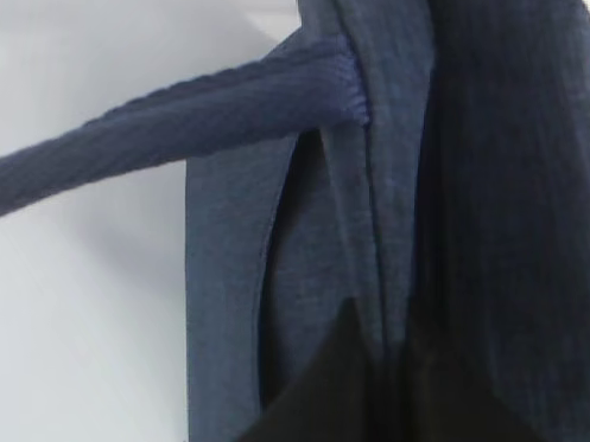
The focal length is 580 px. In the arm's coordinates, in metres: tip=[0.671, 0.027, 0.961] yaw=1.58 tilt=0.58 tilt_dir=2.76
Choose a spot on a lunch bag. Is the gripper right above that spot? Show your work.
Lunch bag: pixel (467, 216)
Where the gripper would land: (291, 306)
Offset right in the picture ≈ 0.014 m
Offset up in the picture ≈ 0.025 m
Picture right, in the arm's axes = (cos(yaw), sin(yaw)) = (cos(1.58), sin(1.58)) = (-0.009, 1.000)
Picture up, in the arm's axes = (-sin(yaw), cos(yaw)) = (-1.000, -0.009)
Move = offset right * picture right + offset up * picture up = 0.014 * (-0.009, 1.000) + 0.025 * (-1.000, -0.009) = (-0.025, 0.014) m
Goal = tip + move = (0.671, 0.027) + (-0.025, 0.014) = (0.646, 0.041) m
Distance to move = sqrt((-0.025)^2 + 0.014^2) = 0.029 m
Lined up (within 0.02 m)? 0.029 >= 0.02, so no
